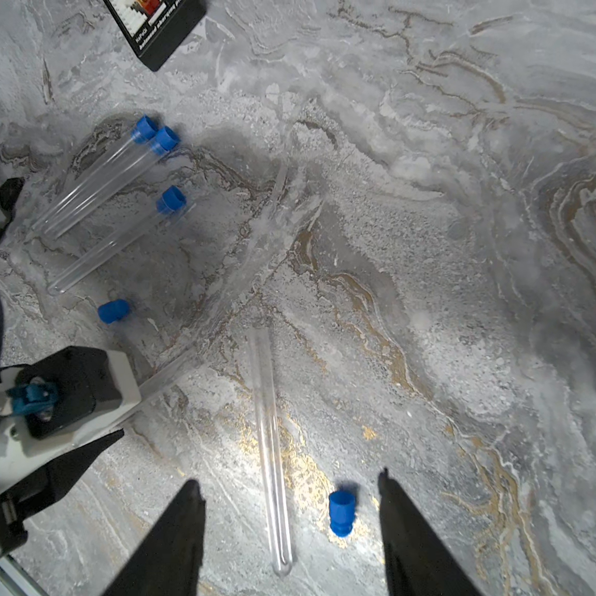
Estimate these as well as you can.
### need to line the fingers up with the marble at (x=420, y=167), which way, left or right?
right

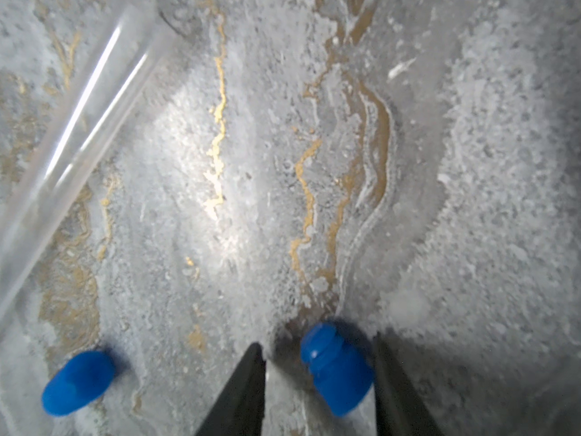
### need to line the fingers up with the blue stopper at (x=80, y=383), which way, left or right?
left

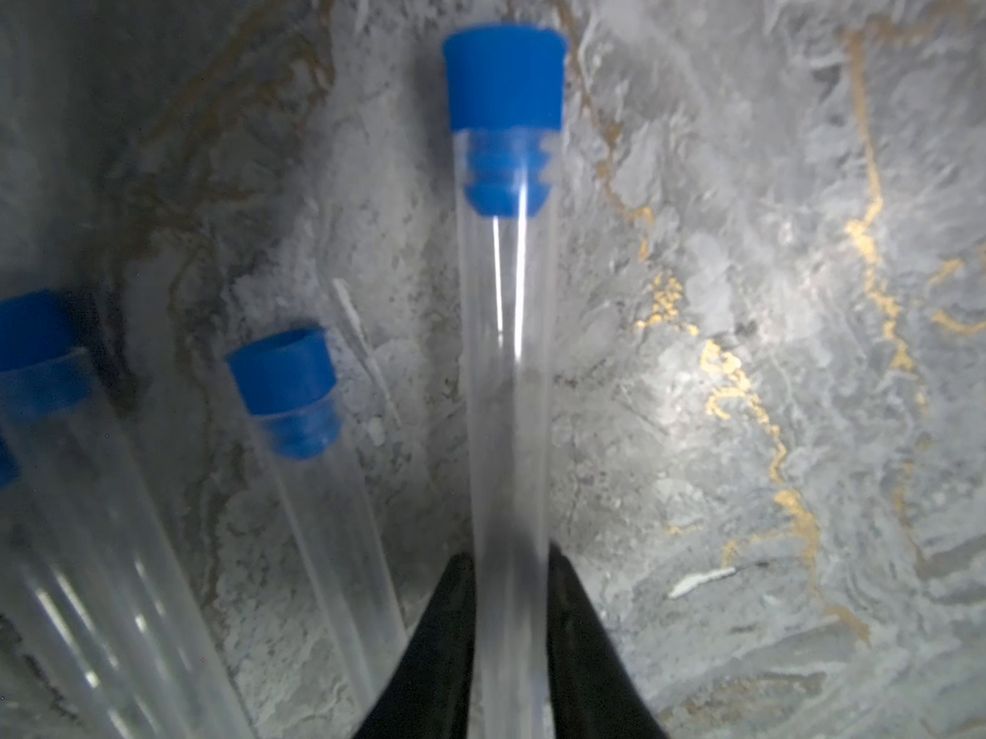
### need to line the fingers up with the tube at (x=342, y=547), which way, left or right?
left

